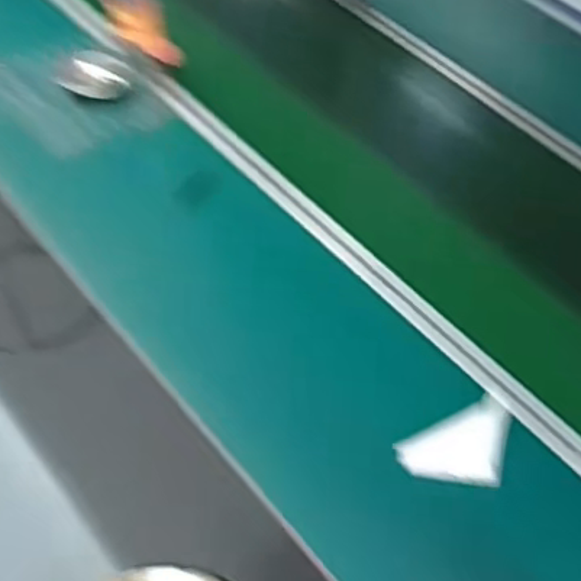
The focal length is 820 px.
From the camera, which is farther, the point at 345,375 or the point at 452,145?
the point at 452,145

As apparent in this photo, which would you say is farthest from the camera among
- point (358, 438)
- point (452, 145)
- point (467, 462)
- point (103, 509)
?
point (103, 509)

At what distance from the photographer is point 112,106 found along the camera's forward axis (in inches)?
54.89

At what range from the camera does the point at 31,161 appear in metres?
1.31

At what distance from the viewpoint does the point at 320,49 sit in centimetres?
187.2

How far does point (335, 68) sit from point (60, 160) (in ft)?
2.51

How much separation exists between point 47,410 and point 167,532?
412 mm

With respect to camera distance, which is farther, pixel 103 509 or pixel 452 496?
pixel 103 509

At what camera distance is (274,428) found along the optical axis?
109.5 centimetres

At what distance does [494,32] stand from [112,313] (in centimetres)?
138.0

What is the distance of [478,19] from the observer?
2095mm

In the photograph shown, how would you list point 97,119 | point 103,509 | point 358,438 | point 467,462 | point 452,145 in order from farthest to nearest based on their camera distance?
1. point 103,509
2. point 452,145
3. point 97,119
4. point 358,438
5. point 467,462

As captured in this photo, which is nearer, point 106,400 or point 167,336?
point 167,336

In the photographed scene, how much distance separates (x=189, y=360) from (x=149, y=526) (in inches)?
36.84

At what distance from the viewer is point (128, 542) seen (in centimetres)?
192.8

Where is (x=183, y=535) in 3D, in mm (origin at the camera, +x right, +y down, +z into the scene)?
(-248, 570, 1914)

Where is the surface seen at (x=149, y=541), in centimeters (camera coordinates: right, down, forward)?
(-32.3, 58.1, 191.4)

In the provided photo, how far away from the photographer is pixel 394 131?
71.47 inches

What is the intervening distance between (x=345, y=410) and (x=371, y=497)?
0.12m

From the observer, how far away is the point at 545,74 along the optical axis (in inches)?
80.54

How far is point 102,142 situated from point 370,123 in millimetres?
710

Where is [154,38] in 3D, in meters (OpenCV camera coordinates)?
(-0.212, -0.403, 1.430)

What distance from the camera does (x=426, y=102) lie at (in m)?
1.74
